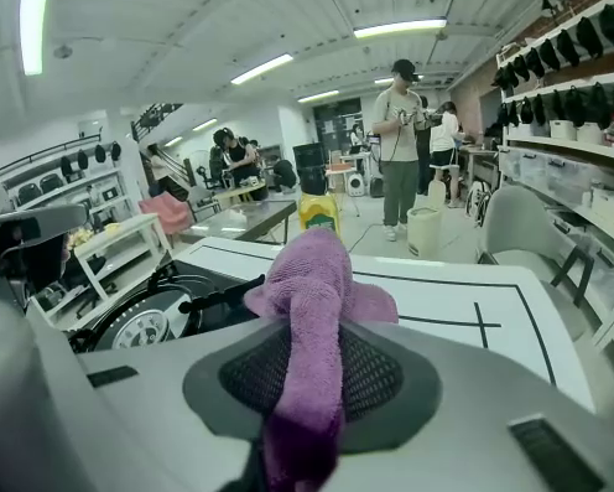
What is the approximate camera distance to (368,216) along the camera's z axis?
2.487 m

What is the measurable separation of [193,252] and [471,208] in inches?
113.63

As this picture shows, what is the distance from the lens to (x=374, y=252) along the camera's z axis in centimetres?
173.3

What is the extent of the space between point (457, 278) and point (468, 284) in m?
0.021

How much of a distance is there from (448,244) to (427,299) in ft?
6.010

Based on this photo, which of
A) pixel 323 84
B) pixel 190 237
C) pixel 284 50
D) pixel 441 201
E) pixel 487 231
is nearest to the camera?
pixel 487 231

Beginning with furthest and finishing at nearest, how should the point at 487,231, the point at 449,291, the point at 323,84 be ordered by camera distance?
1. the point at 323,84
2. the point at 487,231
3. the point at 449,291

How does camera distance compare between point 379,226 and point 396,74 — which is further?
point 379,226

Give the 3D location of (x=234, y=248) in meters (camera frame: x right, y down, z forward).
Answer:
(-0.187, 0.009, 0.470)

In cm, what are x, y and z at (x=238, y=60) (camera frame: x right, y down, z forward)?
(-128.7, -324.4, 228.1)

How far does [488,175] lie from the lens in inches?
96.15

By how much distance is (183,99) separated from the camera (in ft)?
9.534

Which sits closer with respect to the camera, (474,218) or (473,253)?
(473,253)

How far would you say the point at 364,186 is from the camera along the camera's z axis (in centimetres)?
341.8

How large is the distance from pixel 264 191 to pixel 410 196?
181.5 cm

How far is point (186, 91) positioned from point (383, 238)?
478.4 centimetres

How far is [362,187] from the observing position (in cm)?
331.3

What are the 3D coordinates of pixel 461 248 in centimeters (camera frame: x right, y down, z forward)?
(147.3, 6.0, 148.0)

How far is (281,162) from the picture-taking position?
4.250 metres

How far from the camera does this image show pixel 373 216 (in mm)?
2458

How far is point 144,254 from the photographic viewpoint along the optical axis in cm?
269.6

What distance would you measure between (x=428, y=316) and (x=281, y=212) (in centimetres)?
104.8

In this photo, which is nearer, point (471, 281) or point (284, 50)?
point (471, 281)
